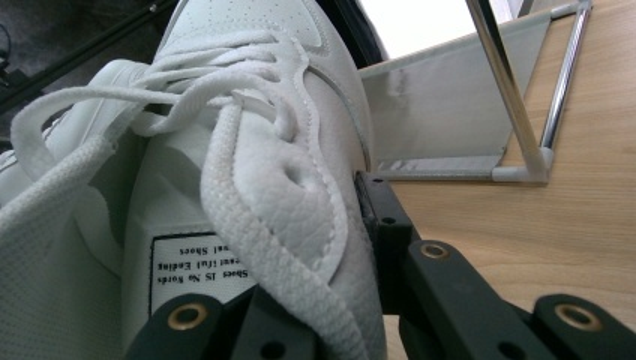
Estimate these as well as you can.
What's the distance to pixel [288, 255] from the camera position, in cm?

6.3 centimeters.

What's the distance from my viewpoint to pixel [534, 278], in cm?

Maybe 19.0 centimeters.

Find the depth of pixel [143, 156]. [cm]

Somewhere near 11.4 centimeters.

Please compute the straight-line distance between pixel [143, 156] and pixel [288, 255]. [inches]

The distance is about 3.1 inches.

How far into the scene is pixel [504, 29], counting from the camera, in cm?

41.1 centimeters from the camera.

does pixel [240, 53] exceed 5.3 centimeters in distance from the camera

Yes.

